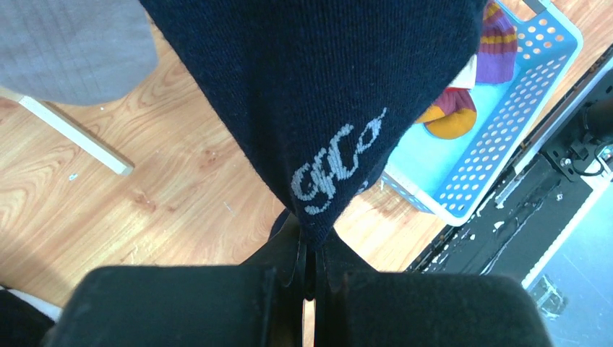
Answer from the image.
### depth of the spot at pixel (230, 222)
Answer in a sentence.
The spot at pixel (230, 222) lies at roughly 0.373 m from the camera.

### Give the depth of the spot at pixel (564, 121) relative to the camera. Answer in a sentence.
Along the camera's viewing axis, the spot at pixel (564, 121) is 0.465 m out.

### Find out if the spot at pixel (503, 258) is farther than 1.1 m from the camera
Nope

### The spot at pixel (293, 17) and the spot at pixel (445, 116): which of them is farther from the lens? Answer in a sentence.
In this photo, of the spot at pixel (293, 17) and the spot at pixel (445, 116), the more distant one is the spot at pixel (445, 116).

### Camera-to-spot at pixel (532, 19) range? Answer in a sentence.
The camera sees the spot at pixel (532, 19) at a depth of 0.393 m.

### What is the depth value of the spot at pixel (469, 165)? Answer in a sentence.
Looking through the camera, the spot at pixel (469, 165) is about 0.393 m away.

